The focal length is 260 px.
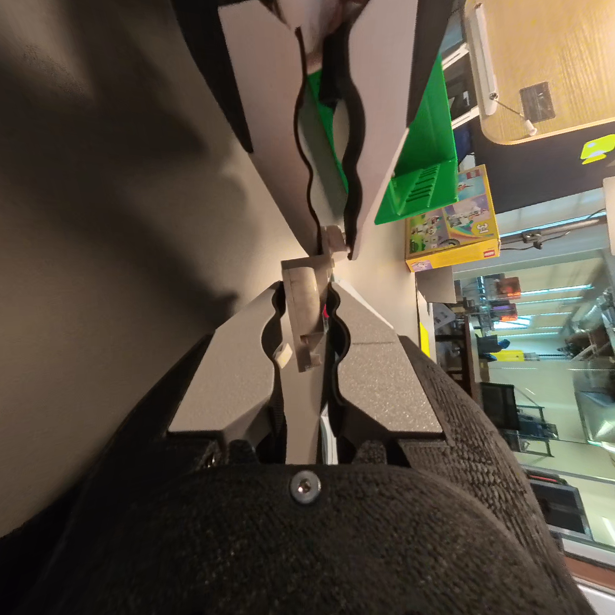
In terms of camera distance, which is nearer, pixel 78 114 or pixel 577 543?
pixel 78 114

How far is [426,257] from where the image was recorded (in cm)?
46.1

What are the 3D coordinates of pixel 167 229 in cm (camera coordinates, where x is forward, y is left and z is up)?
(11.6, 6.3, 3.5)

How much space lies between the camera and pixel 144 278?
0.346 ft

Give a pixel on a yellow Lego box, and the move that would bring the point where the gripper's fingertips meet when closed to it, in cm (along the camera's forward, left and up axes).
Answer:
(455,226), offset (29.7, -25.9, 12.8)

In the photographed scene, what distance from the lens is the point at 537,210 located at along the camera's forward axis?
398.7cm

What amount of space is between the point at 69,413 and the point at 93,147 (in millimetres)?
95

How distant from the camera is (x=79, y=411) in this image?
84 mm

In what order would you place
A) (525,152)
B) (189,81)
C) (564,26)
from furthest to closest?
(525,152)
(564,26)
(189,81)

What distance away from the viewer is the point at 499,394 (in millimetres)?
2689

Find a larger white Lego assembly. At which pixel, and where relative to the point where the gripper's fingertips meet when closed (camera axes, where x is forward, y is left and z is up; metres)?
(302,316), offset (-0.035, 0.002, -0.018)

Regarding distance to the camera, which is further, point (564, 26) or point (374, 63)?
point (564, 26)

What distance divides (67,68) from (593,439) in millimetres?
6972

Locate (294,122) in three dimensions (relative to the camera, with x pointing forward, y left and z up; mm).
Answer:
(102, 5, 73)

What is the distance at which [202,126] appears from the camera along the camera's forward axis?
5.46 inches

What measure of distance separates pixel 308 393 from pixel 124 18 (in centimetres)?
21.7

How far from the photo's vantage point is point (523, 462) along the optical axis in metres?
4.594

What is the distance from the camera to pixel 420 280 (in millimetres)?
594

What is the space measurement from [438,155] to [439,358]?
193.53 inches

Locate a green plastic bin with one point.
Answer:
(422, 173)
